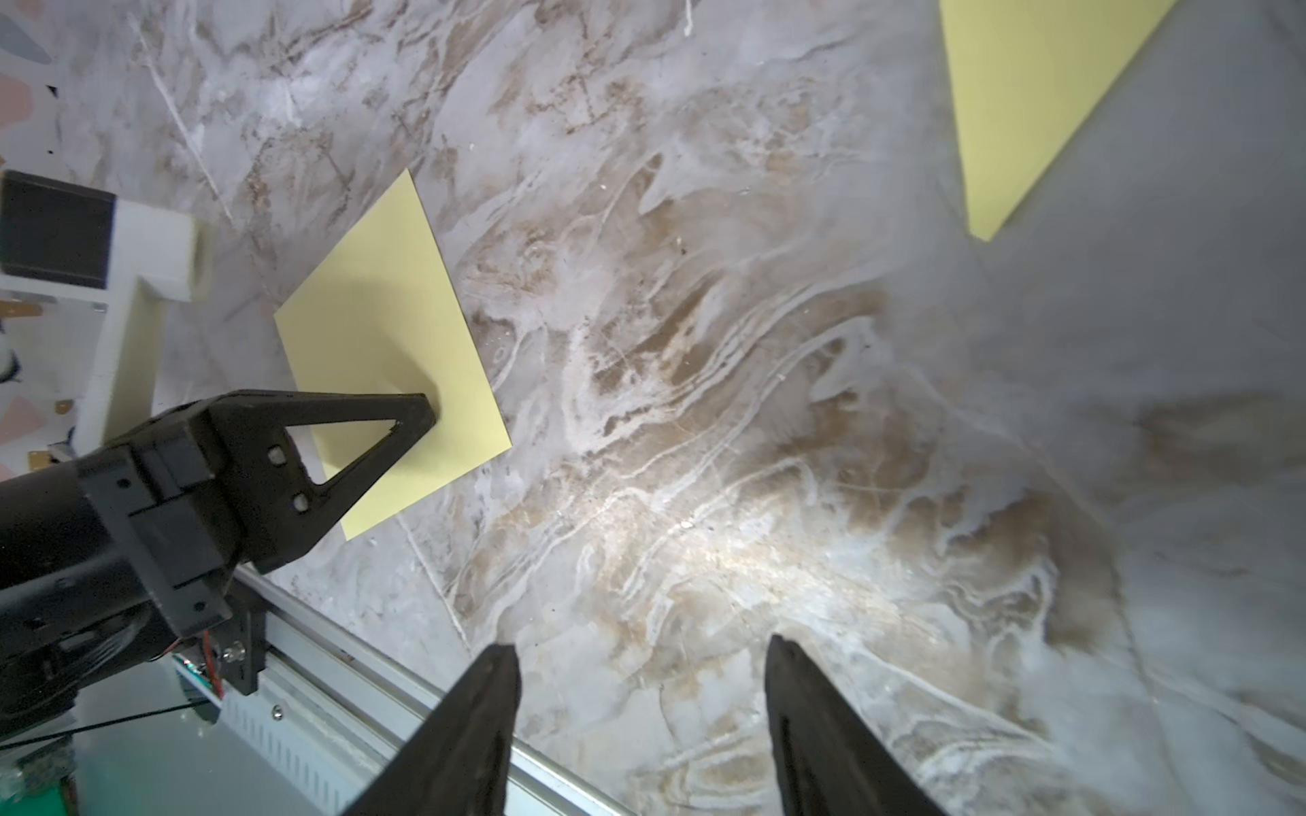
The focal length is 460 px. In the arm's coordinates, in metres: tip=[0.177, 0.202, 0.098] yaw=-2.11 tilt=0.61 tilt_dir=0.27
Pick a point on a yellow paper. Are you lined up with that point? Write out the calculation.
Yellow paper: pixel (369, 324)
Where the gripper would land if lowered vertically: (750, 538)
Gap right in the picture: about -0.211 m
Gap up in the picture: about 0.082 m
Picture right, in the arm's axes = (cos(yaw), sin(yaw)) = (cos(-2.11), sin(-2.11)) = (-0.513, -0.858)
Picture up, in the arm's axes = (-sin(yaw), cos(yaw)) = (0.858, -0.513)
Move = gap right * picture right + gap up * picture up = -0.211 * (-0.513, -0.858) + 0.082 * (0.858, -0.513) = (0.179, 0.139) m
New position = tip + move = (0.177, 0.202) + (0.179, 0.139) = (0.356, 0.341) m
Distance to move = sqrt(0.179^2 + 0.139^2) = 0.227 m
Lined up (within 0.02 m)? 0.227 >= 0.02, so no
